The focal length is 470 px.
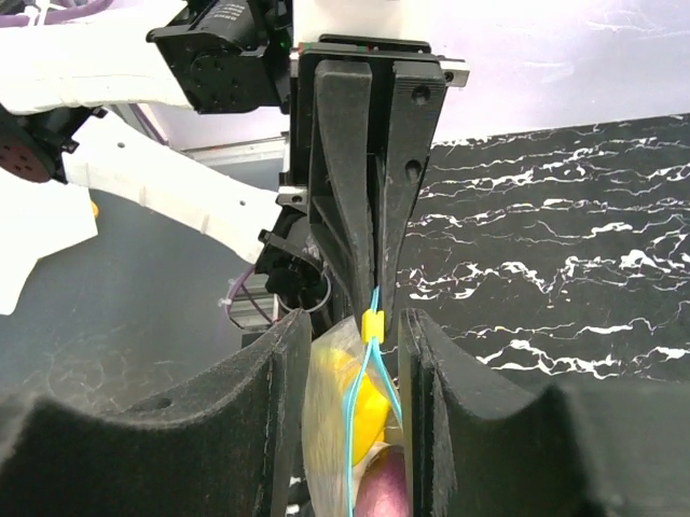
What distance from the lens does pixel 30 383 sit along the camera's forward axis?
581 mm

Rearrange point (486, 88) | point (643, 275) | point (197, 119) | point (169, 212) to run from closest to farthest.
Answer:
point (169, 212), point (643, 275), point (486, 88), point (197, 119)

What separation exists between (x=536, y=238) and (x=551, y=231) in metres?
0.02

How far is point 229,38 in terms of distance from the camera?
276 millimetres

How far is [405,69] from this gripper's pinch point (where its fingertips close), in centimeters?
10.8

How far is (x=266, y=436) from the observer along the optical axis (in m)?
0.10

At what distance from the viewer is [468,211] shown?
63.2 cm

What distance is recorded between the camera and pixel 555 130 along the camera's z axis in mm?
699

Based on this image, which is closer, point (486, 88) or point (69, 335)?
point (69, 335)

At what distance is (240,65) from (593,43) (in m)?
0.57

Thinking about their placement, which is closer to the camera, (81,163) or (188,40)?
(188,40)

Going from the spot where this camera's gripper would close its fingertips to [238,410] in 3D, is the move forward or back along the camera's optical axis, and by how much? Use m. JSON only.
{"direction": "back", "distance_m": 0.066}

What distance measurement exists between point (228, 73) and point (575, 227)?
48.2cm

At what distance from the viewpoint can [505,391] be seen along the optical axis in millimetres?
78

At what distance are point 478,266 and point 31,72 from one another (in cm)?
47.7

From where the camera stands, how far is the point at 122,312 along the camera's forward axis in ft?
2.03

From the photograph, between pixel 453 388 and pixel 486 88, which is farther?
pixel 486 88

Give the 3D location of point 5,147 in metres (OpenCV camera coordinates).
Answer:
(-0.290, -0.096, 0.421)

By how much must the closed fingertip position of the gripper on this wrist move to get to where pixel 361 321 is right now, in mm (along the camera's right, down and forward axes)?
(5, 10, 64)

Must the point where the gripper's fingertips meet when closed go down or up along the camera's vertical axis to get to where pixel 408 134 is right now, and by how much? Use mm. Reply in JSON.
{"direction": "up", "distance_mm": 72}

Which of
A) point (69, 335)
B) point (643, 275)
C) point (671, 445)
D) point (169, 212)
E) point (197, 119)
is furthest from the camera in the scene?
point (197, 119)

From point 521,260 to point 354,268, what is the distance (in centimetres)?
42.0

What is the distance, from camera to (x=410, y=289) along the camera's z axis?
574 mm

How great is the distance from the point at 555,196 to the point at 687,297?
20.4 cm

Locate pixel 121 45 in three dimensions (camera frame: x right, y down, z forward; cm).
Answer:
(-14.4, -13.8, 31.3)

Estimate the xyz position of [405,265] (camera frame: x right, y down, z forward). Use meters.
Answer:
(0.079, 0.009, 0.595)

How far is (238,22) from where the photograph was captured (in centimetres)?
28.3
